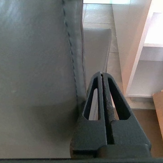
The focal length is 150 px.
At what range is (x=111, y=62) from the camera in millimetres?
1145

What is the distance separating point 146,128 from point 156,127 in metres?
0.064

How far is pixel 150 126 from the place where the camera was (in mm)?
781

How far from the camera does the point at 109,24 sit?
1.614 meters

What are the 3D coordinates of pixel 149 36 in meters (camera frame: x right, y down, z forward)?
(0.282, -0.185, 0.581)

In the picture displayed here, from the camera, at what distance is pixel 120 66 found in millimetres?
1024

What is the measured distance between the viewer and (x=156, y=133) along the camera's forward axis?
29.71 inches

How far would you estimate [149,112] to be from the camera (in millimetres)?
839

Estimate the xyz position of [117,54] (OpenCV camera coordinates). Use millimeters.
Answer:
(302, -223, 1206)

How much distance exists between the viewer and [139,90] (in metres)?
0.834

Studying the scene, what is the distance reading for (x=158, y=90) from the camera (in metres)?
0.812

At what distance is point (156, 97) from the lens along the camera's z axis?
760 millimetres

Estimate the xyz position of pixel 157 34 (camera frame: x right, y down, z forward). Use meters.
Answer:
(0.318, -0.198, 0.587)

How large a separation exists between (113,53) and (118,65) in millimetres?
140

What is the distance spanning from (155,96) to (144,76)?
18.1 cm
